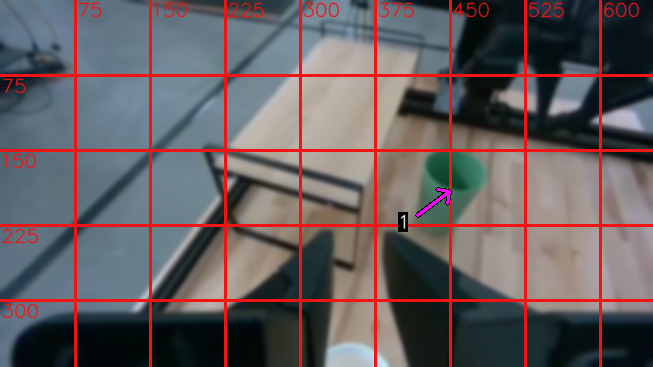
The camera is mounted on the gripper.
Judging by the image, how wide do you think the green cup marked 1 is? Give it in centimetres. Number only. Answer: 7.3
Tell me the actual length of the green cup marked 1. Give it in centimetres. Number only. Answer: 13.1
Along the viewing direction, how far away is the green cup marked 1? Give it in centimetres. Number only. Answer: 44.1
